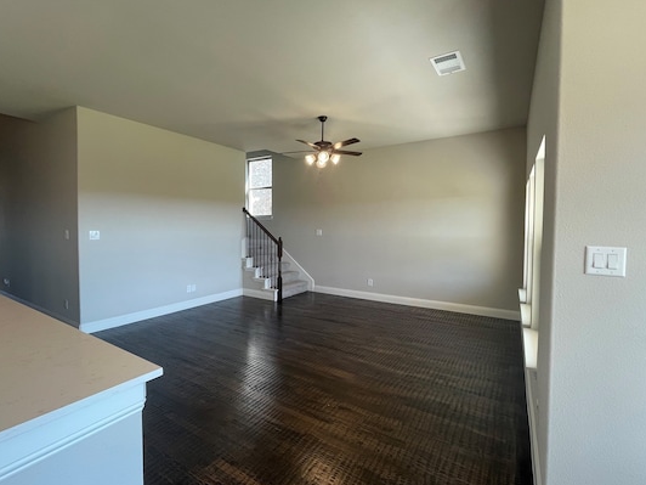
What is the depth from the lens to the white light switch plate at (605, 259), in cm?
146.2
